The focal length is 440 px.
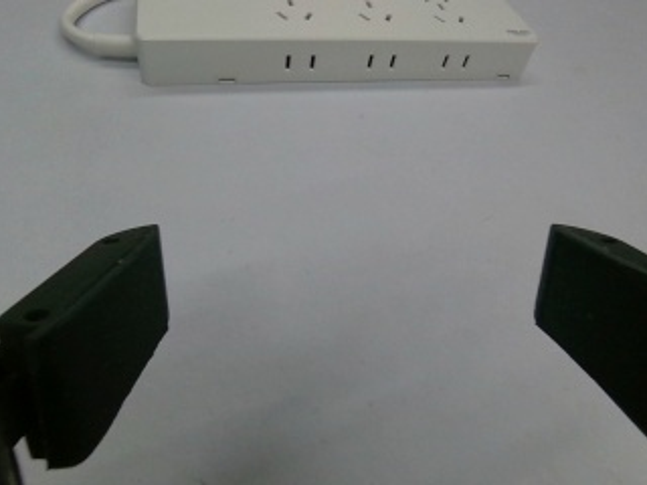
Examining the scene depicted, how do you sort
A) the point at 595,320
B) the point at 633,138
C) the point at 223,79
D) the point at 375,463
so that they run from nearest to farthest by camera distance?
the point at 595,320 < the point at 375,463 < the point at 223,79 < the point at 633,138

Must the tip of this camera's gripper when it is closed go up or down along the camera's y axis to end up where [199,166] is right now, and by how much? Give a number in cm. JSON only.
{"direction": "up", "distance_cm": 3.4}

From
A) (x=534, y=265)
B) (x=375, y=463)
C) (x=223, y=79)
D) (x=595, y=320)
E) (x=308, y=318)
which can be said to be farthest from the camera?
(x=223, y=79)

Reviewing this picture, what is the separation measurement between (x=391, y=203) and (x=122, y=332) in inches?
5.24

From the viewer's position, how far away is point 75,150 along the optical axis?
0.183 metres

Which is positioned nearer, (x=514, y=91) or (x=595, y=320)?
(x=595, y=320)

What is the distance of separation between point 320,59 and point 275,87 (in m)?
0.027

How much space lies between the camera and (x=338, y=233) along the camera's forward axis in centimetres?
17.7

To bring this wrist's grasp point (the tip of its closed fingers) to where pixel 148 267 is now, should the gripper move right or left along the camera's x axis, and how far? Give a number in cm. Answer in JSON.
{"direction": "left", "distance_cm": 4.5}

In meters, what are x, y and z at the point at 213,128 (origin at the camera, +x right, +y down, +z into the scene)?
(-0.051, -0.053, 0.202)

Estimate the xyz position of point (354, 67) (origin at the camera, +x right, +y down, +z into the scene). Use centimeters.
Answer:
(1.6, -9.2, 23.1)

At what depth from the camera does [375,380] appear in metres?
0.143

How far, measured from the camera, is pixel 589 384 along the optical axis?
0.152m

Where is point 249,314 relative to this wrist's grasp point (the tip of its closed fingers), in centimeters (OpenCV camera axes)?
(-3.5, 2.3, 3.9)

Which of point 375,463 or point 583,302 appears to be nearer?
point 583,302

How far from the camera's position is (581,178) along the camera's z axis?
216 millimetres

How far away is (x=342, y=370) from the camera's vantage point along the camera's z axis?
0.471 feet

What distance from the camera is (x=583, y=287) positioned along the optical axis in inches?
3.39

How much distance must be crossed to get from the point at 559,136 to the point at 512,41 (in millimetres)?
59

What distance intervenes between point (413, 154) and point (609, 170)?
0.104 m

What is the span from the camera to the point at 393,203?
0.190m

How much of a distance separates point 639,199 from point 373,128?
0.442 feet

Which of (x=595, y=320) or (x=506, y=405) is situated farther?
(x=506, y=405)

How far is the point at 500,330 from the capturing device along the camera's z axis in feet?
0.525

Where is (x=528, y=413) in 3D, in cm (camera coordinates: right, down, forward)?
(6.7, 5.6, 14.3)

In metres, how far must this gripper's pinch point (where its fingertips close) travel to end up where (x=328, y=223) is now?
0.068

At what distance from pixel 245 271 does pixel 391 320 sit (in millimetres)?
55
